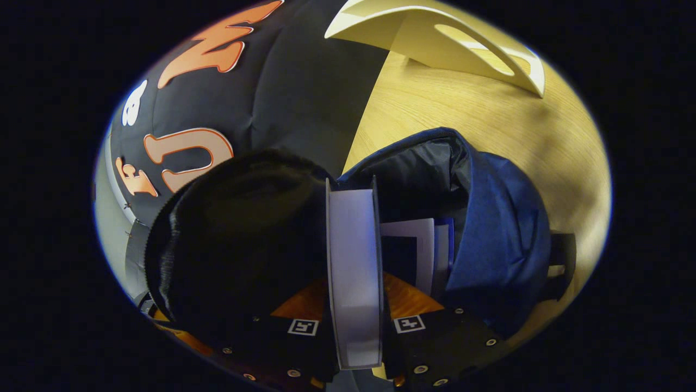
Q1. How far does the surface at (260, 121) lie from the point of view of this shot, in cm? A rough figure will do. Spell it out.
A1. Thirty-nine centimetres.

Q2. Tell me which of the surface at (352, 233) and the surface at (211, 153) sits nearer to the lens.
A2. The surface at (352, 233).

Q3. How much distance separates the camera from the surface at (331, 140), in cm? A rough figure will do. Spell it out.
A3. Fifty-two centimetres.

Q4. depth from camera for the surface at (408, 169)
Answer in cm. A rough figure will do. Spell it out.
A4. Seventeen centimetres.

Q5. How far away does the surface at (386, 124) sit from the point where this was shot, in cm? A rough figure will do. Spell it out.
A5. Thirty-three centimetres.

